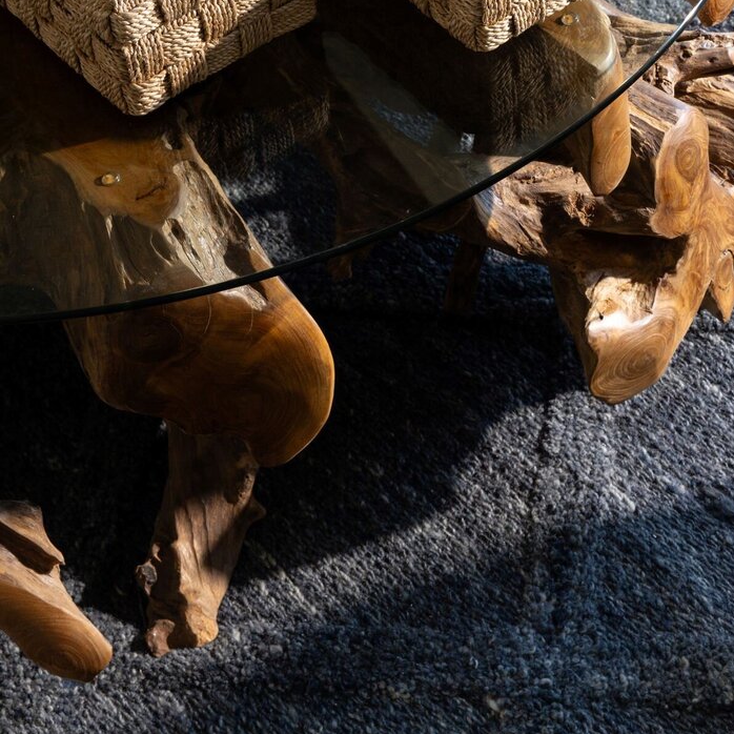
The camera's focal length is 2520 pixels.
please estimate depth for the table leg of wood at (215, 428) 2067 millimeters
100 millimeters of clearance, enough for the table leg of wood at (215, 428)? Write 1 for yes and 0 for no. 0
